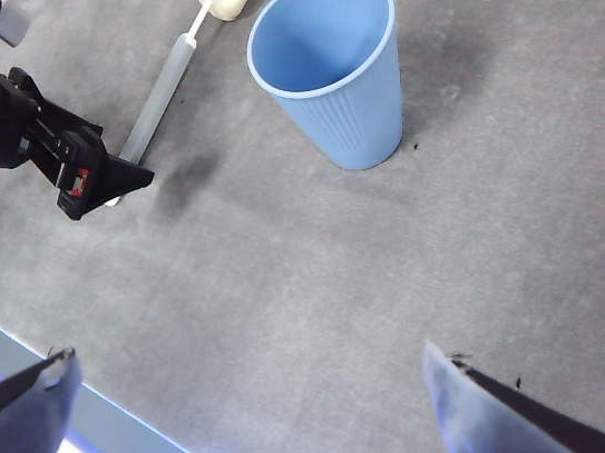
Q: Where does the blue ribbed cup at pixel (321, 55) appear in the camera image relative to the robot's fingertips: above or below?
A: Above.
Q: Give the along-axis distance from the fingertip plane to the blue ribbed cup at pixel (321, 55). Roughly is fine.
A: Approximately 24 centimeters.
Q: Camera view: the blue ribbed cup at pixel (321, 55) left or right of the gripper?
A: Right.
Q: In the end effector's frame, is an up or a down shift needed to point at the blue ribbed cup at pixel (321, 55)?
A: Up.
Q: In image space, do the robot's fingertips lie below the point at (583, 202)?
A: Yes.
